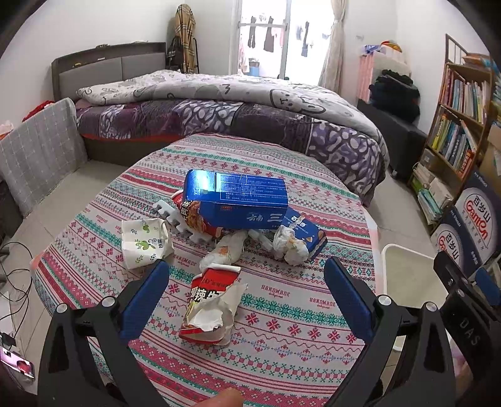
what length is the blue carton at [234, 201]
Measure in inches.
5.8 in.

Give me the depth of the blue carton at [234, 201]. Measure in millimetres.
258 mm.

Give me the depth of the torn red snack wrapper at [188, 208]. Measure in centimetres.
29.5 cm.

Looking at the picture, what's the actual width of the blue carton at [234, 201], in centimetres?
8.1 cm.

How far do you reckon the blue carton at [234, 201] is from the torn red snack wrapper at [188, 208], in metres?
0.084 m.

